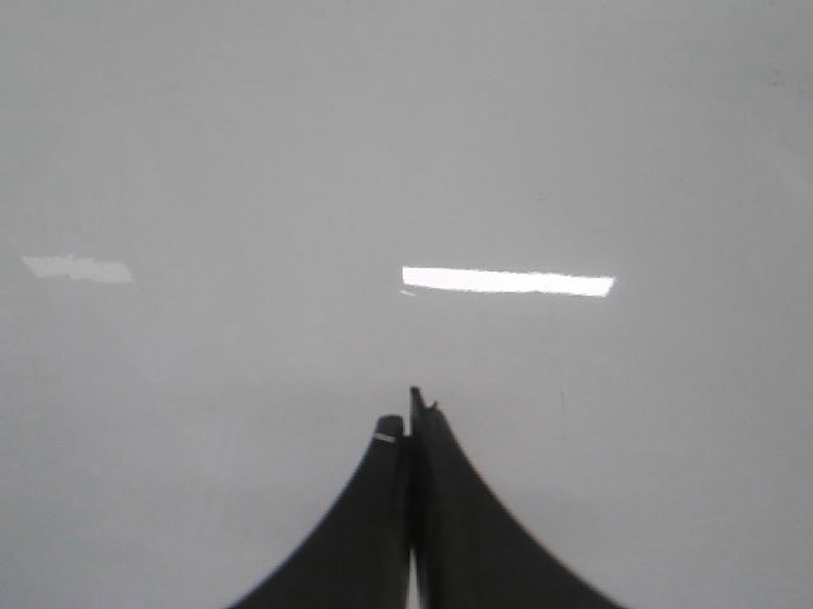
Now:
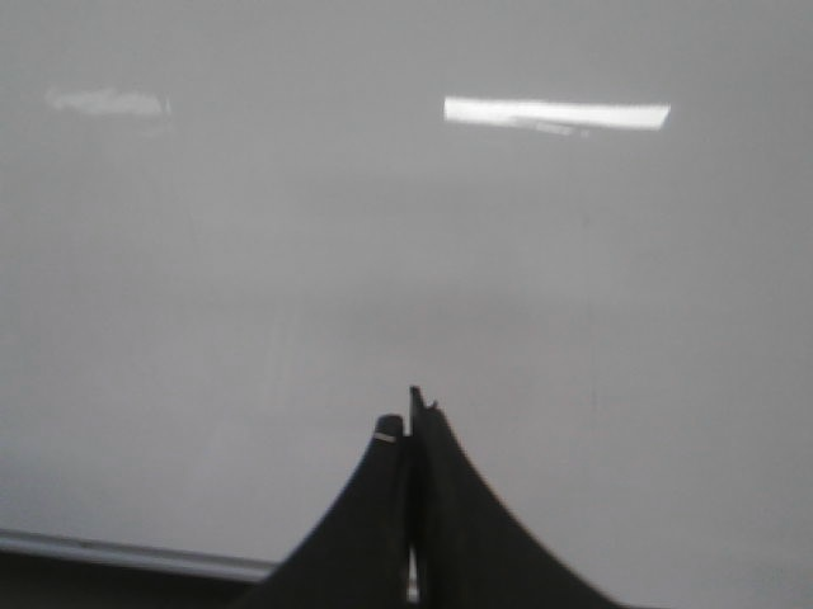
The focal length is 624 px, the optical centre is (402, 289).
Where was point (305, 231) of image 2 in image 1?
[246, 209]
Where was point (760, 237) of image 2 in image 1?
[715, 205]
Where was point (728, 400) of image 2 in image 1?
[707, 383]
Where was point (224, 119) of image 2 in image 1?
[170, 99]
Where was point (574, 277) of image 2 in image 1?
[531, 250]
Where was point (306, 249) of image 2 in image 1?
[247, 227]
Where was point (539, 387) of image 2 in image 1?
[500, 375]
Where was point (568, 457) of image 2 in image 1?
[537, 461]
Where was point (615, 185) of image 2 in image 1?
[566, 157]
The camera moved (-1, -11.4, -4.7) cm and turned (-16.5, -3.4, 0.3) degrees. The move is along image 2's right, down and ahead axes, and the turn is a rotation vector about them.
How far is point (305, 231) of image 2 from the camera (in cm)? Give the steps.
In image 1: (246, 209)
Lens distortion: small
Corrected for the turn = (246, 209) rotated by (16.5, 3.4, -0.3) degrees = (273, 17)
Disparity in y = 17 − 231 = -214 px
Pixels from centre = 17 − 289 = -272 px
Depth = (focal length × move down − pixels from centre × move ahead) ÷ disparity = (624 × (-11.4) − (-272) × (-4.7)) ÷ (-214) = (-7113.6 − 1278.4) ÷ (-214) = -8392 ÷ (-214) = 39.2 cm
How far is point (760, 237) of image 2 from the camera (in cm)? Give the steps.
In image 1: (715, 205)
Lens distortion: small
Corrected for the turn = (715, 205) rotated by (16.5, 3.4, -0.3) degrees = (793, 0)
Disparity in y = 0 − 237 = -237 px
Pixels from centre = 0 − 289 = -289 px
Depth = (focal length × move down − pixels from centre × move ahead) ÷ disparity = (624 × (-11.4) − (-289) × (-4.7)) ÷ (-237) = (-7113.6 − 1358.3) ÷ (-237) = -8471.9 ÷ (-237) = 35.7 cm
